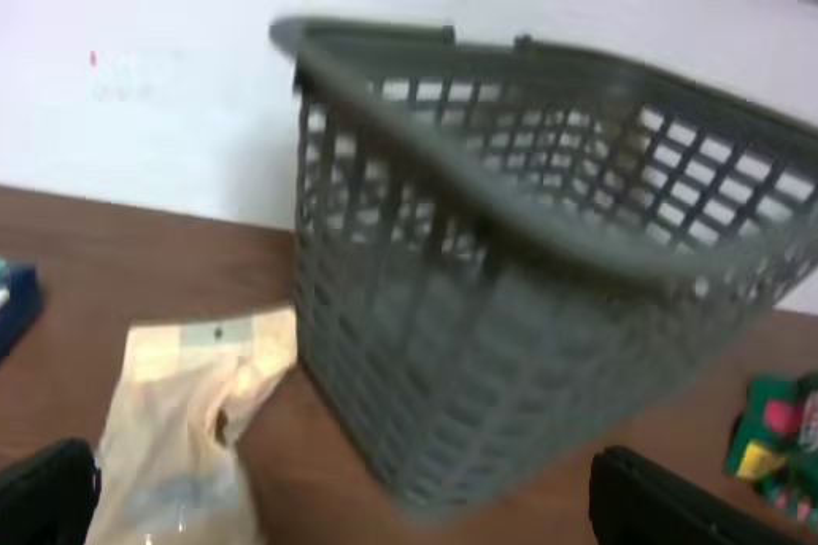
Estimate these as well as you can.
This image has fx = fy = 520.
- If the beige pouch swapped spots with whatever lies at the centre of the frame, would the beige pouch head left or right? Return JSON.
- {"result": "right"}
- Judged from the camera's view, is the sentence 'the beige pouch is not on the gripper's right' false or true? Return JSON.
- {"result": "true"}
